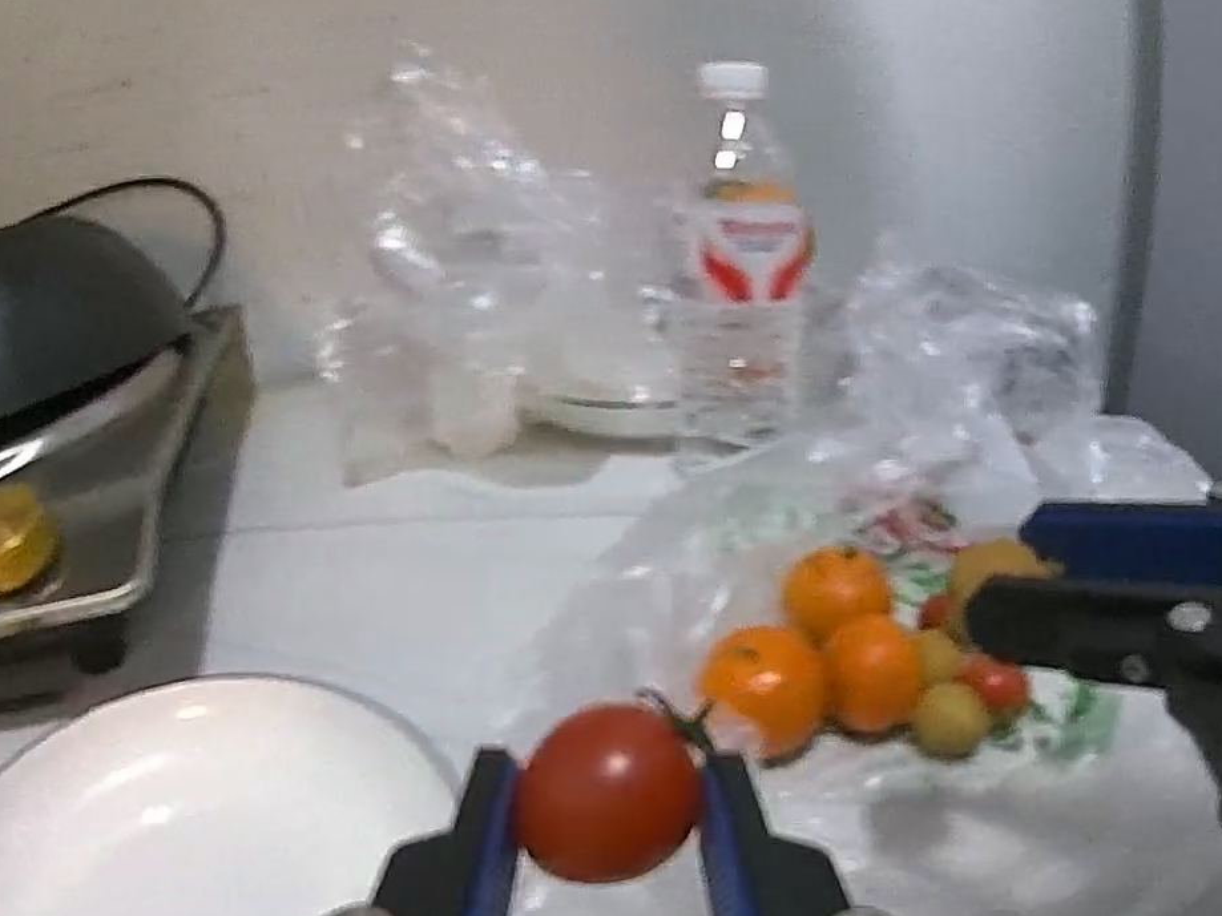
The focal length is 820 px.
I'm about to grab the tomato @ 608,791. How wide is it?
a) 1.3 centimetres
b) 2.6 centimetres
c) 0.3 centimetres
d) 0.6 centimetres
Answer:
b) 2.6 centimetres
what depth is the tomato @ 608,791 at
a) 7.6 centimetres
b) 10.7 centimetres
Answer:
b) 10.7 centimetres
